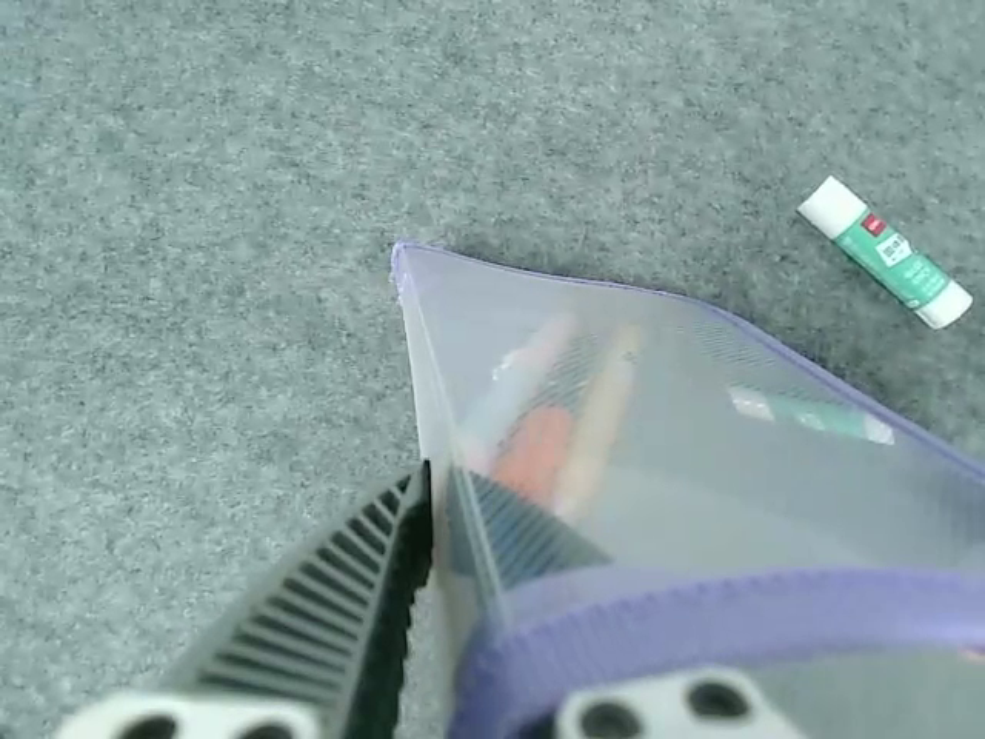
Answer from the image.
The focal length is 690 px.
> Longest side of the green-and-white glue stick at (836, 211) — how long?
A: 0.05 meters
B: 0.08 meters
B
